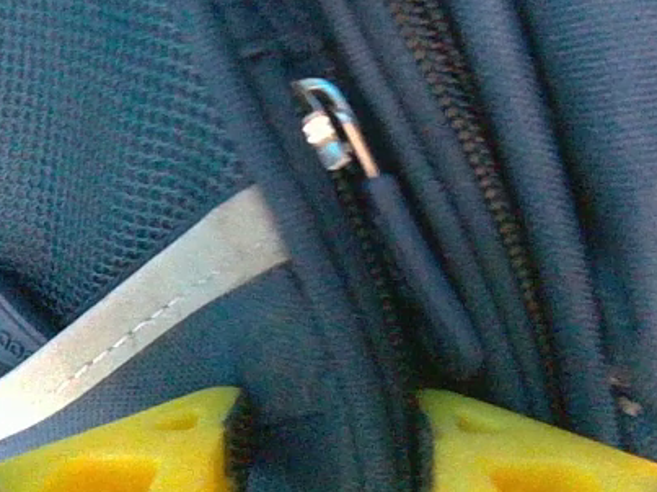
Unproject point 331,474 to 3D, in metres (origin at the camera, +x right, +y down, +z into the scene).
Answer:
(0.000, 0.029, 0.084)

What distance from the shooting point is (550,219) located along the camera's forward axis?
7.7 cm

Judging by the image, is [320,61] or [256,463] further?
[256,463]

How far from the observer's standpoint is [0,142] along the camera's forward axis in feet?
0.278

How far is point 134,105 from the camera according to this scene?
7.7cm

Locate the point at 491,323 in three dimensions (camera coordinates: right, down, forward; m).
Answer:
(0.020, 0.009, 0.080)

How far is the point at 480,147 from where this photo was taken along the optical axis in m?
0.075

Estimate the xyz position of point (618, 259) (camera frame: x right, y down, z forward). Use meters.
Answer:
(0.036, 0.002, 0.080)

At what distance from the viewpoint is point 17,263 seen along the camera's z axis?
93mm

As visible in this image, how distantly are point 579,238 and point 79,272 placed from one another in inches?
2.69

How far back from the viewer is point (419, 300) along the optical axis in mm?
78

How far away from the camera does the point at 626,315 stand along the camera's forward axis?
82 millimetres

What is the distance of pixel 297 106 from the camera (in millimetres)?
71

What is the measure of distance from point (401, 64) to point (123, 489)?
57 mm

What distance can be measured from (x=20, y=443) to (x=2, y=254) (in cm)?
3.5

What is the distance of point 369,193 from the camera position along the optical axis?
0.244 ft

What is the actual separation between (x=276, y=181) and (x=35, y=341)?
0.049 metres
